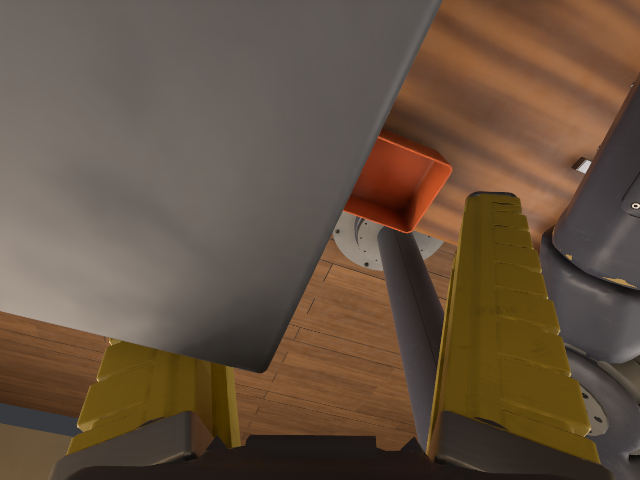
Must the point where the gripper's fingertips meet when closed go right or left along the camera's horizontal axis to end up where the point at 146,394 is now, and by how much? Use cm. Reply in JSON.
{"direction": "left", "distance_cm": 4.3}

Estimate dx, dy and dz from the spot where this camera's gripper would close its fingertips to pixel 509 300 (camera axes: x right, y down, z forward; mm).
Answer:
(44, 16, -73)

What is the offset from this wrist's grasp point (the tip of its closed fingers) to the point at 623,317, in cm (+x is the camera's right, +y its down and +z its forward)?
(19.0, 5.0, 3.8)

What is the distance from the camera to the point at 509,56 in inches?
13.43

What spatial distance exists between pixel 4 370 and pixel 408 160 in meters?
3.422

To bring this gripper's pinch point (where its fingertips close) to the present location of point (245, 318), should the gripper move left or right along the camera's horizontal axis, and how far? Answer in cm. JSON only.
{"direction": "left", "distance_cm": 1.9}

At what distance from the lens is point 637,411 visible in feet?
0.640

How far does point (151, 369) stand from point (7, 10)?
0.221ft

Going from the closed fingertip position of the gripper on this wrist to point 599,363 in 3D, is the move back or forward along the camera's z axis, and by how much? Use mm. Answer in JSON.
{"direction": "forward", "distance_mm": 62}

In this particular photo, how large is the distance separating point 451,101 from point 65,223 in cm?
42.7

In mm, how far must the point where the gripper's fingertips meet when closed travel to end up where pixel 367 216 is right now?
272

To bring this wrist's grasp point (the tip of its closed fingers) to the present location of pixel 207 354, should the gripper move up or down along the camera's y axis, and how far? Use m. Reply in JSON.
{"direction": "down", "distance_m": 0.024}

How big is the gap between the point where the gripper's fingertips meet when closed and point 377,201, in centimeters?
32.4

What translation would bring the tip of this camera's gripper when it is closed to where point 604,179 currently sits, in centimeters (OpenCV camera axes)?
(16.3, -3.5, 2.4)

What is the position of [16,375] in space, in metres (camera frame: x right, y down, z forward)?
(-2.443, 1.091, 2.316)

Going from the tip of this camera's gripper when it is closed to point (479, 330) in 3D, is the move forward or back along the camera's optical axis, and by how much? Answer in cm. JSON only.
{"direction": "back", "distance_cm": 7.8}

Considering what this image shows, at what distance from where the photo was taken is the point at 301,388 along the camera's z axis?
222.6 cm

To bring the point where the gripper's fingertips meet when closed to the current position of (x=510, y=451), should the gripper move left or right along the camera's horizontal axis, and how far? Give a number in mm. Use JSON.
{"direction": "right", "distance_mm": 26}

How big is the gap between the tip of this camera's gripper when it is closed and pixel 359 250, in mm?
1264

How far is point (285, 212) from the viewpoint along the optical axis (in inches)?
1.55
